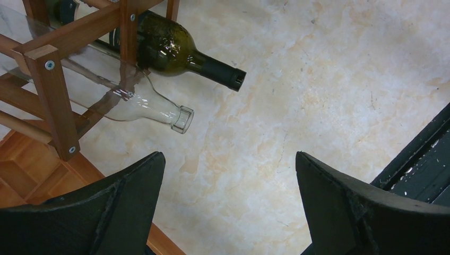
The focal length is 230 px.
[request] A vertical line starts at the photo's centre and slides sideways. To cross the wine rack at (38, 55) before reaching a side edge, which way should it slide, left or right?
[reply] left
[request] If the gripper pushed the wine bottle at (169, 56) sideways away from itself, which way would the wine bottle at (169, 56) slide, left or right, from the camera's view?
[reply] left
